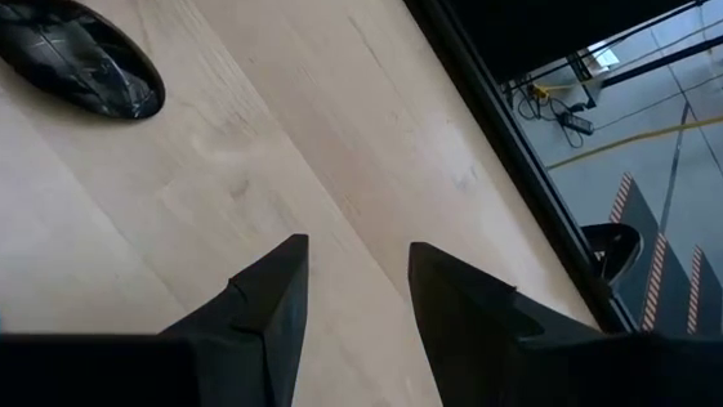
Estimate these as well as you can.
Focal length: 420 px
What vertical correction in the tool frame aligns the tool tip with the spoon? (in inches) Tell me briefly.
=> Target offset 2.0 inches up.
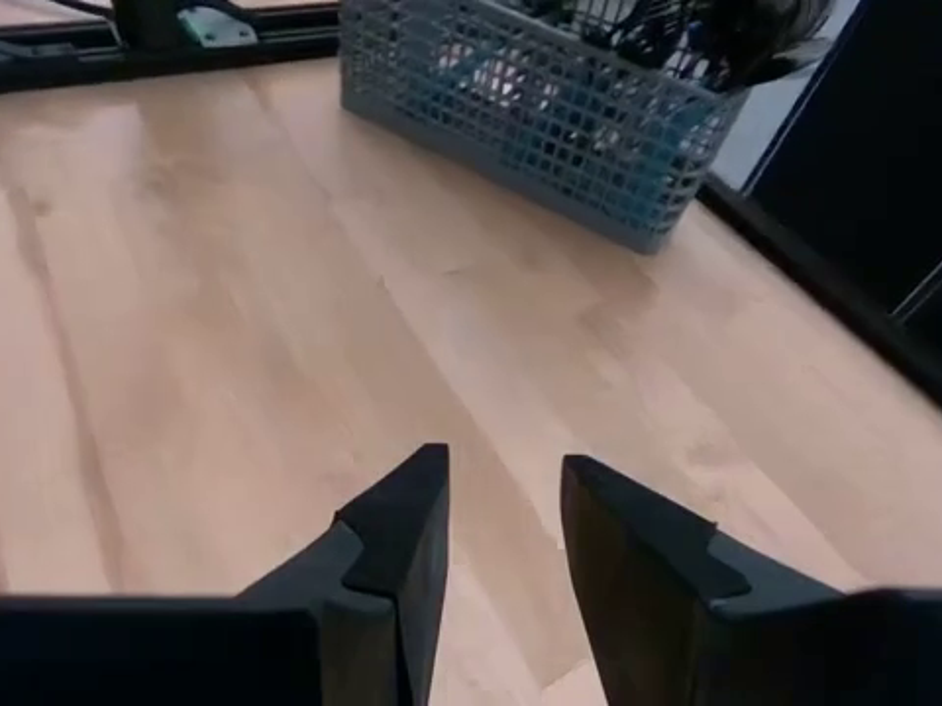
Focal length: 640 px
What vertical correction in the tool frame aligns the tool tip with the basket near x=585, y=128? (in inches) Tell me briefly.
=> Target offset 2.0 inches up.
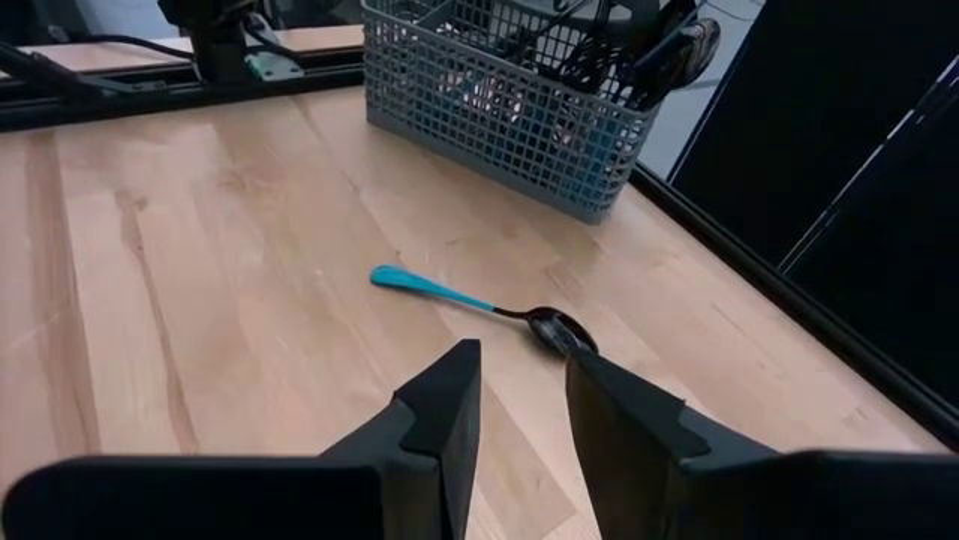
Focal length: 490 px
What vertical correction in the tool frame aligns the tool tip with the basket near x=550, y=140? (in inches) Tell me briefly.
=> Target offset 0.4 inches up.
